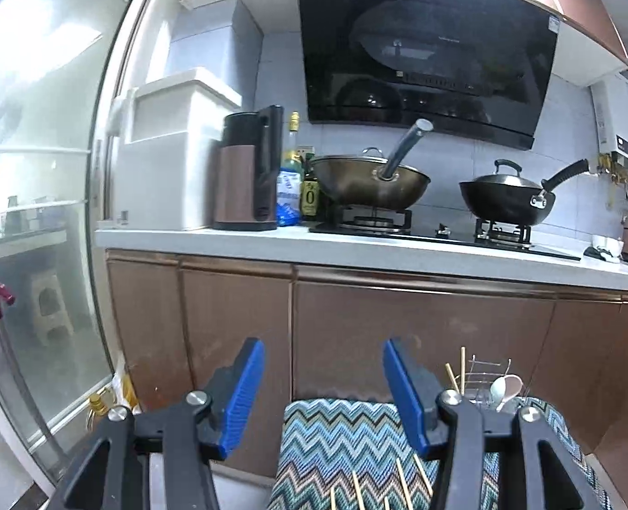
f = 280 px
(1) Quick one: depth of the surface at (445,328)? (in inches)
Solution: around 19.4 inches
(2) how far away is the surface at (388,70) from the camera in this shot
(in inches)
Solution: around 29.9 inches
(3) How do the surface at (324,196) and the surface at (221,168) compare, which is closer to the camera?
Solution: the surface at (221,168)
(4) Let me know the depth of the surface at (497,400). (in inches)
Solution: around 13.3 inches
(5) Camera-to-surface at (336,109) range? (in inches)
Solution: around 36.5 inches
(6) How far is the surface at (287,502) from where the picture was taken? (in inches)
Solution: around 11.2 inches
